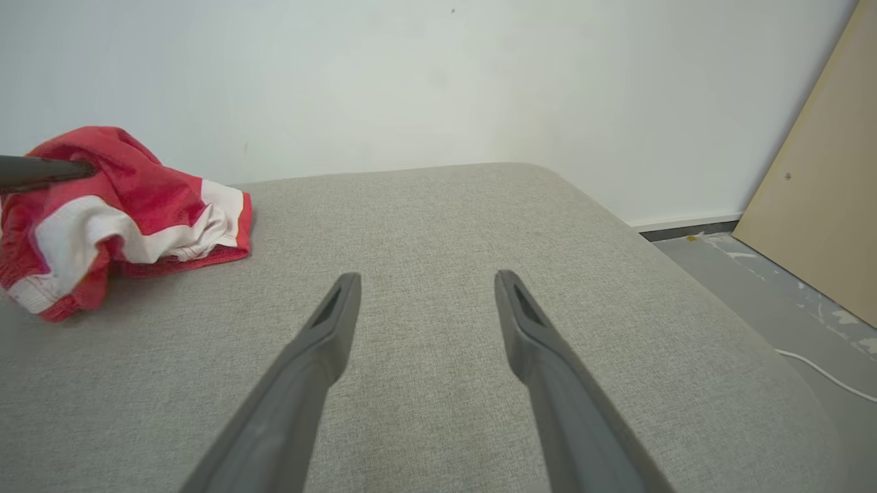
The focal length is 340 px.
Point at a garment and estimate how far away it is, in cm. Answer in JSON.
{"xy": [92, 237], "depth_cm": 20.7}
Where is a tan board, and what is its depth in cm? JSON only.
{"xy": [808, 221], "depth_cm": 79.7}
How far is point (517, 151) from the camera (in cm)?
72.5
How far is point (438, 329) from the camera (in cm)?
25.0
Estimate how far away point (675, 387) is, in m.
0.217
